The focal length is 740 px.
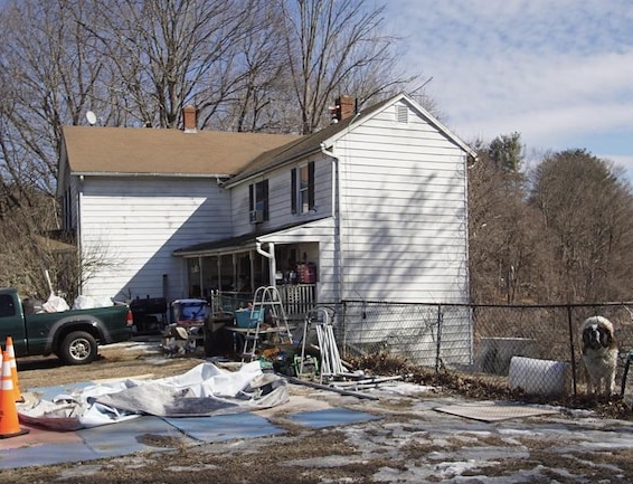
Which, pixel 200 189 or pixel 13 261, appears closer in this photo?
pixel 13 261

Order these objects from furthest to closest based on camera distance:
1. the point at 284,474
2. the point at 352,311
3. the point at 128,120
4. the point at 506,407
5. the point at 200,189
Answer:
the point at 128,120 → the point at 200,189 → the point at 352,311 → the point at 506,407 → the point at 284,474

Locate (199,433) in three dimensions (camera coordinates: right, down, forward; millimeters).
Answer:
(-1273, 2084, 8071)

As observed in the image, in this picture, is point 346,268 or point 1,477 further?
point 346,268

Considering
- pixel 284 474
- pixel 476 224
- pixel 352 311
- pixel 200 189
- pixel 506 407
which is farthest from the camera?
pixel 476 224

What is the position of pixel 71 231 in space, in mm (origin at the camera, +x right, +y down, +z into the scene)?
(-8098, -332, 24458)

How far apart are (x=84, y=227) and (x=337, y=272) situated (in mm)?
8548

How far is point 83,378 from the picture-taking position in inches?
505

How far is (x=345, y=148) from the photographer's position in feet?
62.0

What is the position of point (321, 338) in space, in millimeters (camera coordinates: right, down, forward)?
(81, 1534, 11779)

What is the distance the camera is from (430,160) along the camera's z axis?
20.2 metres

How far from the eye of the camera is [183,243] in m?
24.0

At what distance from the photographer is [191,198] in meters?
24.3

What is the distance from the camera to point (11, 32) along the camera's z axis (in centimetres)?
3542

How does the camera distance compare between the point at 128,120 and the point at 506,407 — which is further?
the point at 128,120

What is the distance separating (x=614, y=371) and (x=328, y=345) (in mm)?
4426

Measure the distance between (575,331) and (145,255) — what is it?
13368 millimetres

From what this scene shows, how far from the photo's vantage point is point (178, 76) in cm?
3652

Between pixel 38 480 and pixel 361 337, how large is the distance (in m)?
12.2

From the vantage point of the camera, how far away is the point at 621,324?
1419 cm

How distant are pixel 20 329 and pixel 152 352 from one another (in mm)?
3585

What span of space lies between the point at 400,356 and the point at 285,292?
4.36 metres

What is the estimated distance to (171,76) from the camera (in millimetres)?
35902
